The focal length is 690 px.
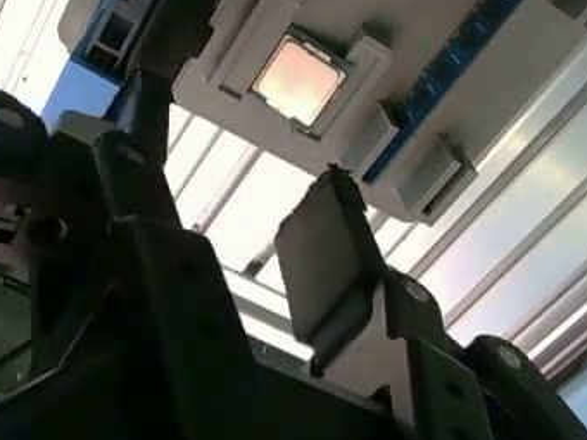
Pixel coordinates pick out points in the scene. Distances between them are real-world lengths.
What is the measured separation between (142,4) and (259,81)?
166 millimetres

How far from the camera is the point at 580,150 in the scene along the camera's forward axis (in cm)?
36.8

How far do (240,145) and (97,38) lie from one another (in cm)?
19.4

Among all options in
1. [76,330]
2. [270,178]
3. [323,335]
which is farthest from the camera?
[270,178]

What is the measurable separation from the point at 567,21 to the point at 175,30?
0.741ft

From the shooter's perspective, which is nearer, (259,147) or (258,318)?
(259,147)

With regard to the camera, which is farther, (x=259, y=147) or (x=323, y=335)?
(x=259, y=147)

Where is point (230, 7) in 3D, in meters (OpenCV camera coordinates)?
(-0.028, -0.093, 0.296)

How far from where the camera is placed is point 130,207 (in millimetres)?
97

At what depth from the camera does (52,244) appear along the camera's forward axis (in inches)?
4.06

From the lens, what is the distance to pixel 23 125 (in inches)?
3.88

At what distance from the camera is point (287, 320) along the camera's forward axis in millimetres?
415

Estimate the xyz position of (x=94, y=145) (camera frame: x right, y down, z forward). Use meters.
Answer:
(-0.033, -0.012, 0.110)

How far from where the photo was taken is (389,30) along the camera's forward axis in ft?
1.021

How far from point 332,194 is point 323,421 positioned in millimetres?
64

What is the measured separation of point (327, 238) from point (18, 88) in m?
0.238

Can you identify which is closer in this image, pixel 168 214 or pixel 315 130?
pixel 168 214

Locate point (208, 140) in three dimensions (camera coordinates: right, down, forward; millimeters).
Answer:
(-43, -40, 343)

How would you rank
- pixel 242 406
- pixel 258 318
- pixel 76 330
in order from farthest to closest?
pixel 258 318
pixel 76 330
pixel 242 406

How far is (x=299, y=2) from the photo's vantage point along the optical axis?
0.957 ft

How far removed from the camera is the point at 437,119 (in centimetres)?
34.0

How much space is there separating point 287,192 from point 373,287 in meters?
0.243

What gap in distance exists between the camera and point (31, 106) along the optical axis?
1.060 feet
